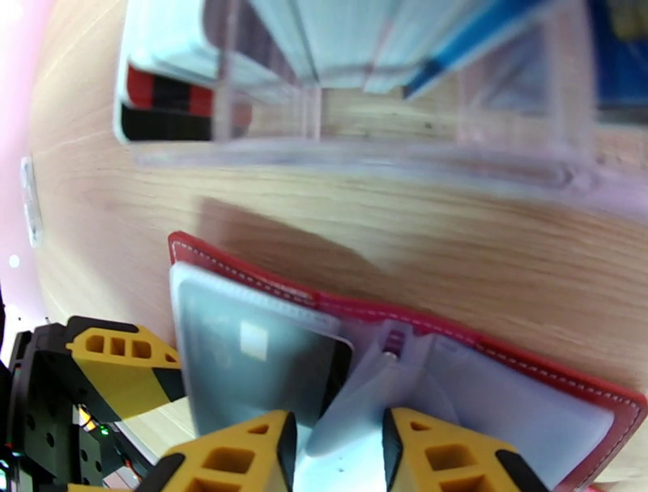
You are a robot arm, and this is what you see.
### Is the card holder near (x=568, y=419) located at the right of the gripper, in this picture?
Yes.

